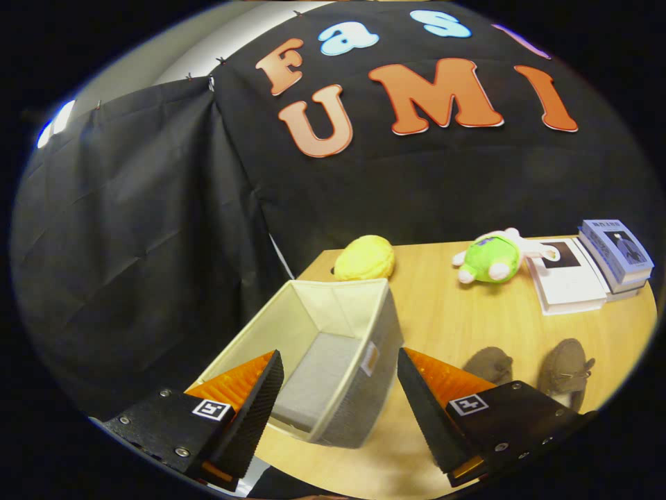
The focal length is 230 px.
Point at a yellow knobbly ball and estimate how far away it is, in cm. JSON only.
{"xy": [365, 261], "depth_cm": 55.5}
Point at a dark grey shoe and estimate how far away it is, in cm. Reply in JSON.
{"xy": [488, 365], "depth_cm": 26.8}
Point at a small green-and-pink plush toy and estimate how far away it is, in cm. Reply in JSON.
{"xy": [488, 262], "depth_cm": 38.3}
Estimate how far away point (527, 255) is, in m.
0.35
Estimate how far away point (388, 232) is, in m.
0.84
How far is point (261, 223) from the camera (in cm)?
97.5
